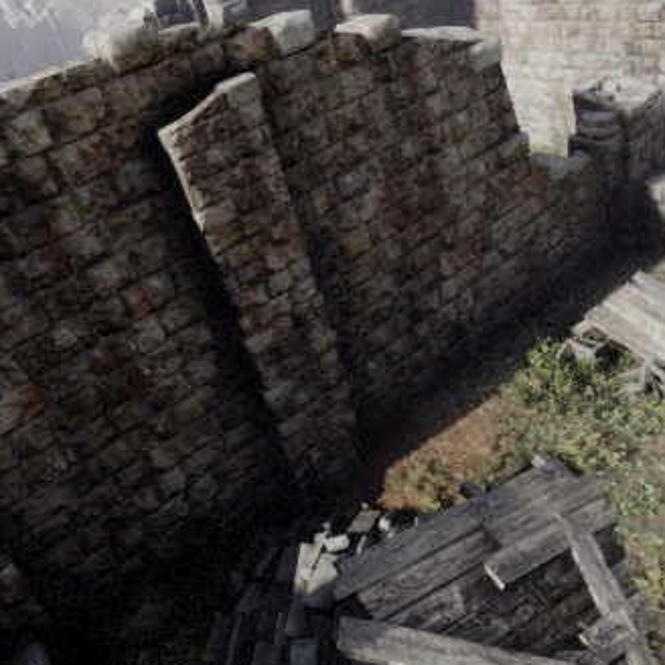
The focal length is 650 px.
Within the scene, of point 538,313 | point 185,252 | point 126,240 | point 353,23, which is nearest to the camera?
point 126,240

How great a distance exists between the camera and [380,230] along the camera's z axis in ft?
33.9

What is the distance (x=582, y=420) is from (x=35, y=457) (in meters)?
8.22

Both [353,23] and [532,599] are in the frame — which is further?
[353,23]

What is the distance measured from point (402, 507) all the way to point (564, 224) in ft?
22.4

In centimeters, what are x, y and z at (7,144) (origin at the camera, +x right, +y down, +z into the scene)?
(-344, -201, 679)

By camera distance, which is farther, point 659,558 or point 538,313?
point 538,313

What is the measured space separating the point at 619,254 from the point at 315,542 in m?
9.49

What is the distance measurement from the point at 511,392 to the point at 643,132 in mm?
6481

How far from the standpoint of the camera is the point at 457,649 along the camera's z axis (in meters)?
7.21

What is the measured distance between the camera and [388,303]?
11.0 meters

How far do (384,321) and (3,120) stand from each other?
652 centimetres

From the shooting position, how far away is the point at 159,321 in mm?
8619

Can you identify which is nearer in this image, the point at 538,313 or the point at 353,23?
the point at 353,23

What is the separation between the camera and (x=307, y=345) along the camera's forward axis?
32.0 feet

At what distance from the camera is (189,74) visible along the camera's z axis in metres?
7.59

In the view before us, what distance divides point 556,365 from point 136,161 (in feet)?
25.0

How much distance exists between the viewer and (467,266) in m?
11.9

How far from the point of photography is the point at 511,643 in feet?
24.7

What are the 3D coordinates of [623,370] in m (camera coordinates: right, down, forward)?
(5.20, 0.62, 11.58)

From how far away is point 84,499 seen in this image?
9044 millimetres

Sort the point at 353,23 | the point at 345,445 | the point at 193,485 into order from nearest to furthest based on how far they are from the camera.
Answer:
the point at 353,23 < the point at 193,485 < the point at 345,445

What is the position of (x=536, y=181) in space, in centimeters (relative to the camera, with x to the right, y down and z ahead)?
(398, -297, 1225)
